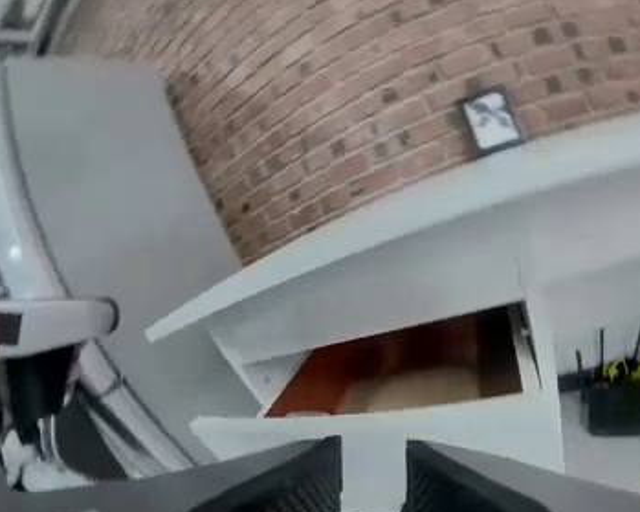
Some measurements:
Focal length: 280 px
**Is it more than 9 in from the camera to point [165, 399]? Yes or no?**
Yes.

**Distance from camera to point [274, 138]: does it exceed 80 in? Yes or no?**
No.

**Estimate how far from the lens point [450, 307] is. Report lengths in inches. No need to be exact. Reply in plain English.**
Point [450, 307] has a depth from the camera of 7 in.

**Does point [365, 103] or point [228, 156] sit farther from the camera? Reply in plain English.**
Between point [365, 103] and point [228, 156], the greater distance from the camera belongs to point [228, 156].

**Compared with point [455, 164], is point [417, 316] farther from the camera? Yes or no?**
No.

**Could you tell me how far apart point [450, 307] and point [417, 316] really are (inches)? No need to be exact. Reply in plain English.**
The vector from point [450, 307] to point [417, 316] has a length of 1 in.

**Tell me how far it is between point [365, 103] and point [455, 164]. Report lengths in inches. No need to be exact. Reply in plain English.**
A string stretched from point [365, 103] to point [455, 164] would measure 10 in.

